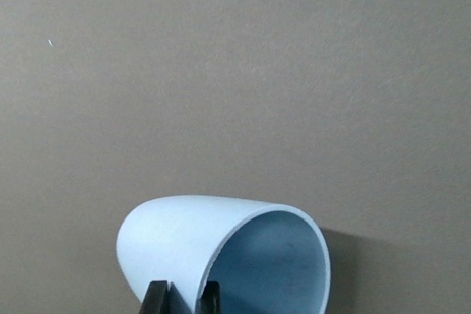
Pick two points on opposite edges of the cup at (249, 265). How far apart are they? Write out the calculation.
True span ≈ 9.6 cm
Endpoints: (131, 288), (327, 250)
Span in pixels = sqrt((327 - 131)^2 + (288 - 250)^2) = 200 px
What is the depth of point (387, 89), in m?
0.20
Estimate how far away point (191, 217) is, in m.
0.17
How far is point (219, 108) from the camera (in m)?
0.25
